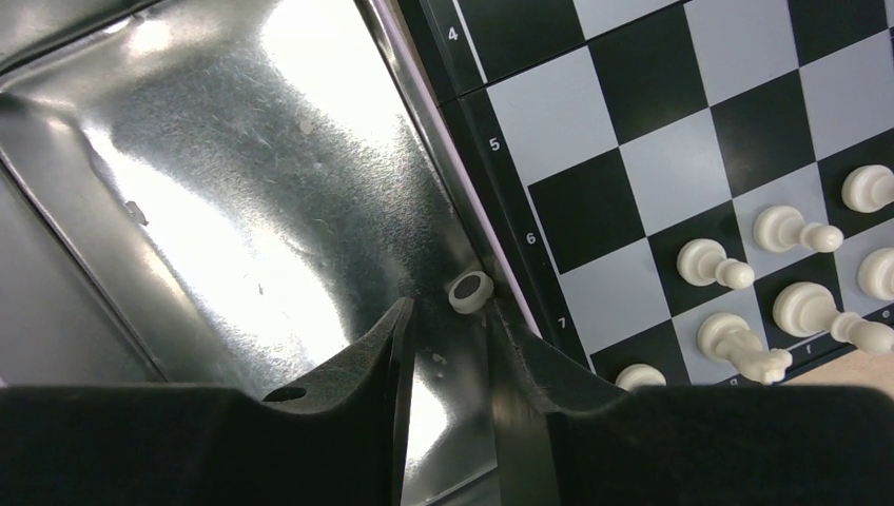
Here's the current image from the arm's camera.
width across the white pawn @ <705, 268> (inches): 0.5
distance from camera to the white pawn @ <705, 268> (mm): 147
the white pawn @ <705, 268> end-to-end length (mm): 22
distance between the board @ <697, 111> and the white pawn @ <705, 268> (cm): 5.0
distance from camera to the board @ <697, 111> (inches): 5.6
